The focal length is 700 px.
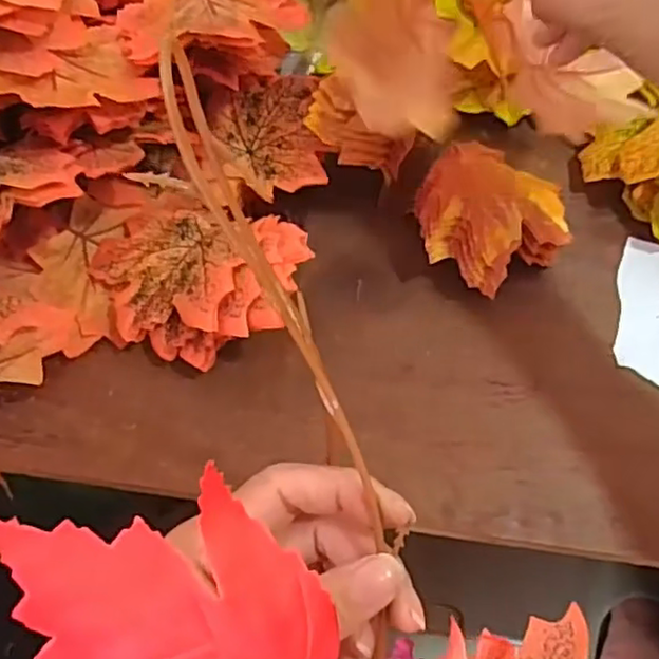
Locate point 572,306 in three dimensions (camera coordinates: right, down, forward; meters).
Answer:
(0.135, -0.013, 0.390)

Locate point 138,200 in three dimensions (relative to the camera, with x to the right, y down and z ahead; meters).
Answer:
(-0.108, -0.073, 0.396)

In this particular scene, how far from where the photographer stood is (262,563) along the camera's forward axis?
0.623 ft

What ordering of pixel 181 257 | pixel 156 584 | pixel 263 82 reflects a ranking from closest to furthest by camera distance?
pixel 156 584, pixel 181 257, pixel 263 82

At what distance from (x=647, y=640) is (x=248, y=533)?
58.8 centimetres

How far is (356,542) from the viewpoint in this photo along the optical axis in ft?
0.77

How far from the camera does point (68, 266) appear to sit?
375mm

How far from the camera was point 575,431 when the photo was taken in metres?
0.35

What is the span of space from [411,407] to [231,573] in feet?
0.61

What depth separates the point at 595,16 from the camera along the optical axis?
261mm

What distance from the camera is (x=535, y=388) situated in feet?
1.20

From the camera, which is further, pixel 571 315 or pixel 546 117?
pixel 571 315

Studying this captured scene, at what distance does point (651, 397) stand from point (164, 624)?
0.28m

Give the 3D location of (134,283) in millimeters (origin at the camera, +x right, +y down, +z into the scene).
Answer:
(-101, -24, 362)

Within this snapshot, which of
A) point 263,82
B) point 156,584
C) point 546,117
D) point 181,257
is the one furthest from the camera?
point 263,82

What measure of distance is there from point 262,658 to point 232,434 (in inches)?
6.70

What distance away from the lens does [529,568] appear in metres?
0.76

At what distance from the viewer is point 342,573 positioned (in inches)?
8.45

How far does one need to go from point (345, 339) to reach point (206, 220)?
0.10 m

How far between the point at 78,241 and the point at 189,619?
0.823 ft

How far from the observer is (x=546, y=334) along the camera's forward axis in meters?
0.38

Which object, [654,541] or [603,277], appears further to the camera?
[603,277]

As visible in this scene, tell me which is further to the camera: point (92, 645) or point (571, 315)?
point (571, 315)
